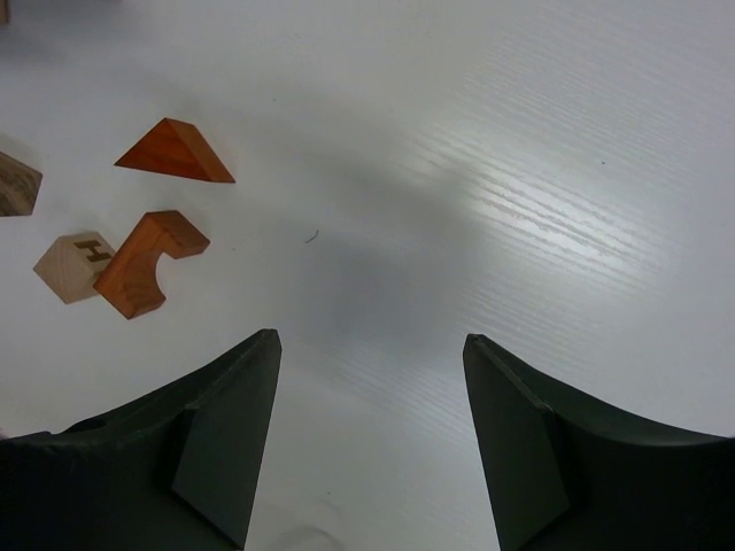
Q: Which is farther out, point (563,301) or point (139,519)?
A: Point (563,301)
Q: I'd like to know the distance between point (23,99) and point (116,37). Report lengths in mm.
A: Approximately 75 mm
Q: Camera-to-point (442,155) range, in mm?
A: Approximately 244 mm
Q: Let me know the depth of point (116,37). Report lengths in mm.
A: Approximately 259 mm
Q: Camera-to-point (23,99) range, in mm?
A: Approximately 276 mm
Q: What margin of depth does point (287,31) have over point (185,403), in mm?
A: Approximately 157 mm
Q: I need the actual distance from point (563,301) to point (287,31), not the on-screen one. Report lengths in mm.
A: Approximately 211 mm
